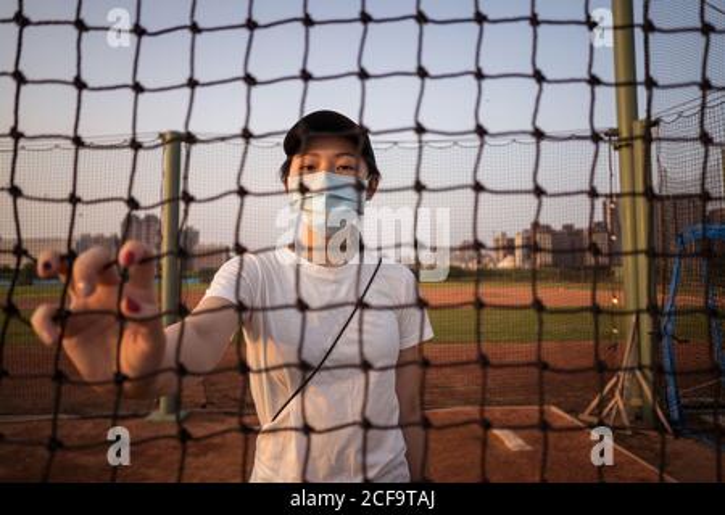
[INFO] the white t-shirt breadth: 17.0in
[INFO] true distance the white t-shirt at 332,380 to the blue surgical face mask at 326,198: 13.1in
